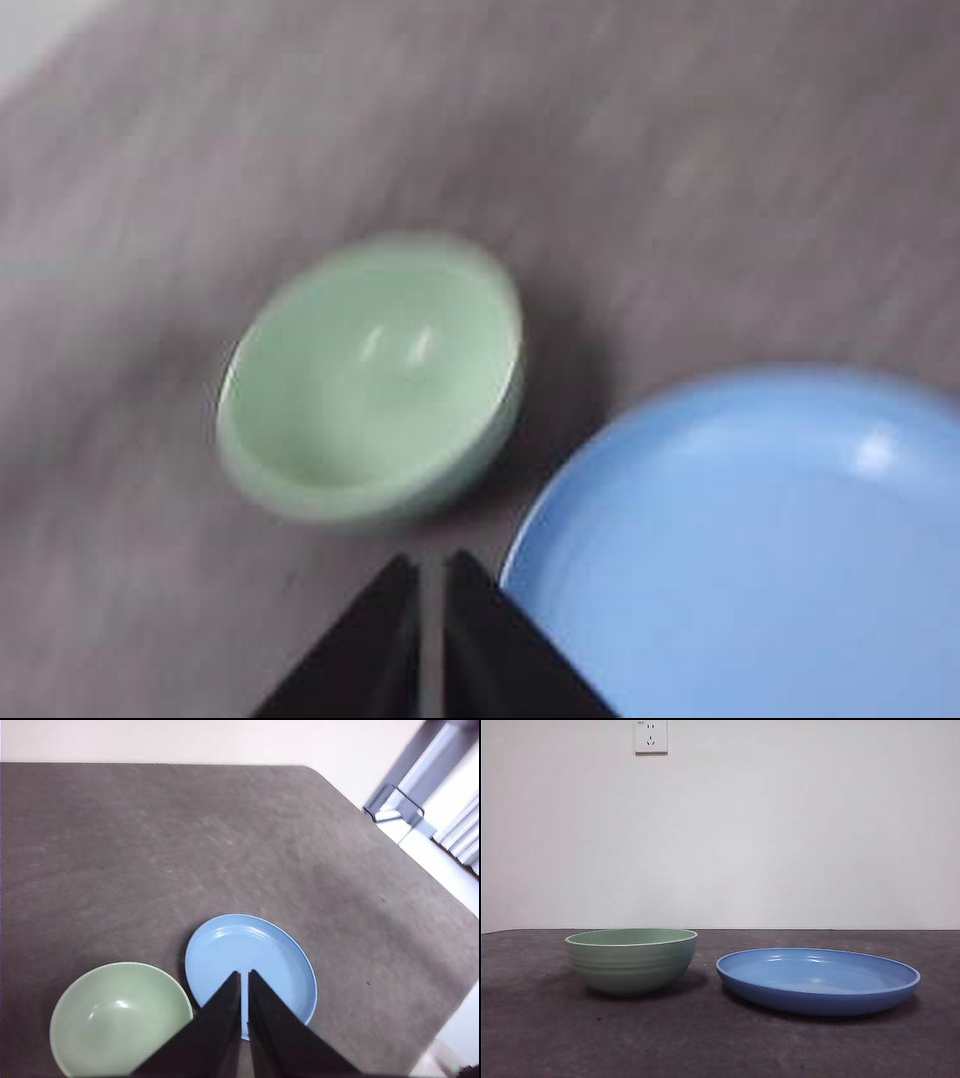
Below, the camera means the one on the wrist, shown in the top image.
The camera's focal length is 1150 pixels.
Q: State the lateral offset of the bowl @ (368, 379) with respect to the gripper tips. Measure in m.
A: Left by 0.027 meters.
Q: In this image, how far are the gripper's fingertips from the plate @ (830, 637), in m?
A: 0.315 meters.
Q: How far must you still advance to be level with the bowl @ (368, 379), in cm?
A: 38.7 centimeters.
